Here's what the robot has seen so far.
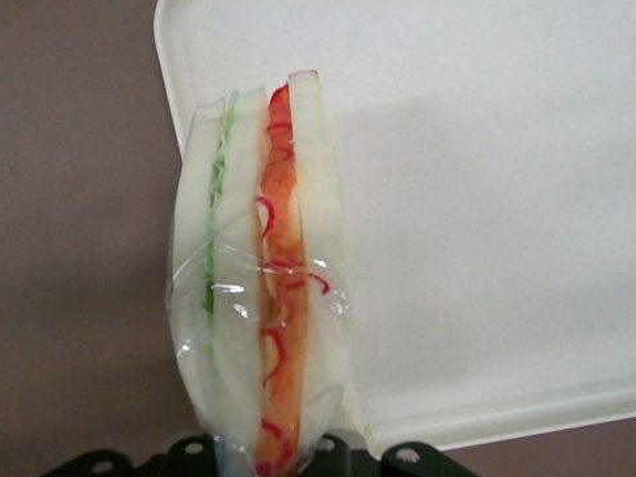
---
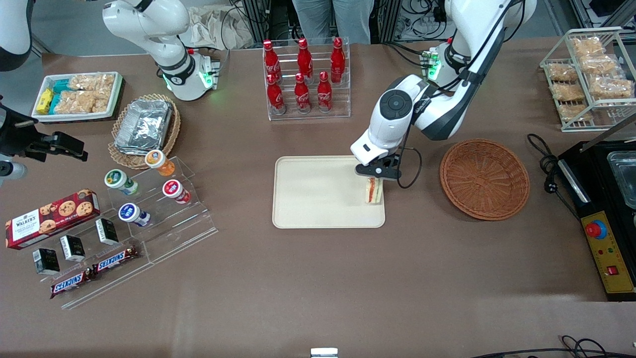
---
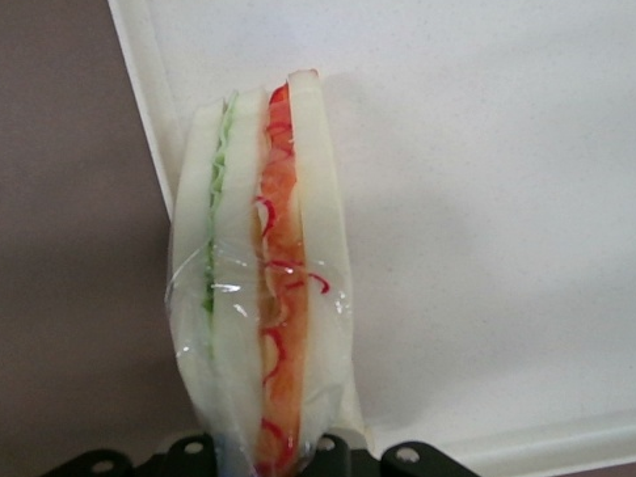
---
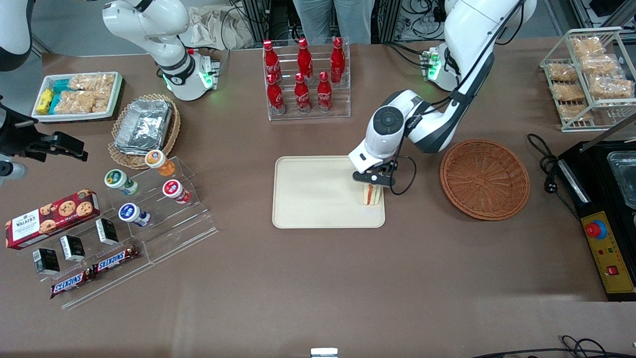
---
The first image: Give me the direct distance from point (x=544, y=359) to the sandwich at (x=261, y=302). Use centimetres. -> 20.9
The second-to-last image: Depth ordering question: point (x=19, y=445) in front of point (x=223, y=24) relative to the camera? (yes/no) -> No
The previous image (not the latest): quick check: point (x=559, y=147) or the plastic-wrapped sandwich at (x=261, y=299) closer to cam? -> plastic-wrapped sandwich at (x=261, y=299)
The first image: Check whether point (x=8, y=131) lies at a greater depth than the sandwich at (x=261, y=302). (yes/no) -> Yes
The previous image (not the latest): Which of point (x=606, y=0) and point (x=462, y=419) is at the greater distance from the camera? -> point (x=462, y=419)
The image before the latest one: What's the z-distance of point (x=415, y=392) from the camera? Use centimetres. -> 22.6
